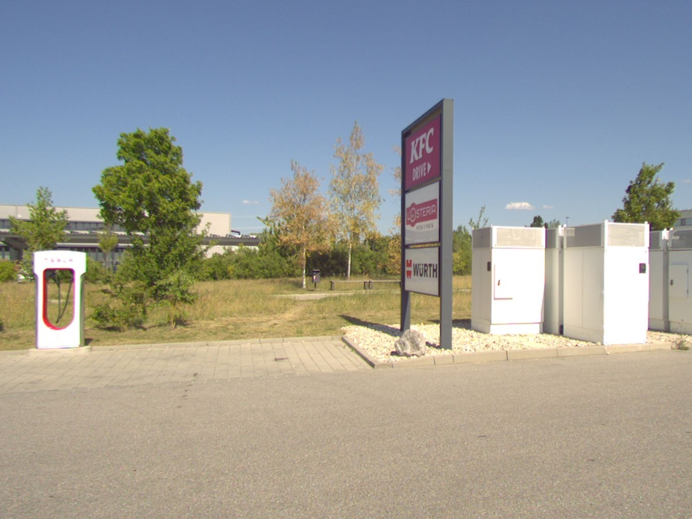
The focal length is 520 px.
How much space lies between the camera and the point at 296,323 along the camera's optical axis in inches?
534

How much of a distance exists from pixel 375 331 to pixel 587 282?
456 centimetres

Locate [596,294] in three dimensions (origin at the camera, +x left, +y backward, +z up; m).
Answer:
(-4.75, -9.42, -0.65)

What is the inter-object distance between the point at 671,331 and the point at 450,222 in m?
6.26

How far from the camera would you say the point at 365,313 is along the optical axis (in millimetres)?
15482

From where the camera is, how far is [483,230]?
11.0 metres

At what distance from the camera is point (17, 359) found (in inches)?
369

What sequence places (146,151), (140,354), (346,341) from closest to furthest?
1. (140,354)
2. (346,341)
3. (146,151)

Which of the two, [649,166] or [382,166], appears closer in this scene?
[649,166]

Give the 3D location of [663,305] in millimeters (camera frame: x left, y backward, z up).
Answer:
(-7212, -11199, -1015)

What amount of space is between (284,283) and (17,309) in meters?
19.1

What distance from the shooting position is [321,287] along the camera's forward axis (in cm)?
2795

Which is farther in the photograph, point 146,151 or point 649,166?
point 649,166

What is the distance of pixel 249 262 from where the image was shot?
3283 cm

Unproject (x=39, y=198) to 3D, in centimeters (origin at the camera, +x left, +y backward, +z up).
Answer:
(1728, -3091, 335)

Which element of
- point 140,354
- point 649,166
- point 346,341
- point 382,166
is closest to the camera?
point 140,354

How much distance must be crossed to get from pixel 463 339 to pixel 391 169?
20.6 meters

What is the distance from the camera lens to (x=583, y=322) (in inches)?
386

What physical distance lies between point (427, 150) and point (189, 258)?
9375 mm

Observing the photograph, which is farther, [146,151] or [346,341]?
[146,151]

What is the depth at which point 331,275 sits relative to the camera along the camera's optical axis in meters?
35.7

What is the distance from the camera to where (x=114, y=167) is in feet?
49.1

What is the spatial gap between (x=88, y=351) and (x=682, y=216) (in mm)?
23112
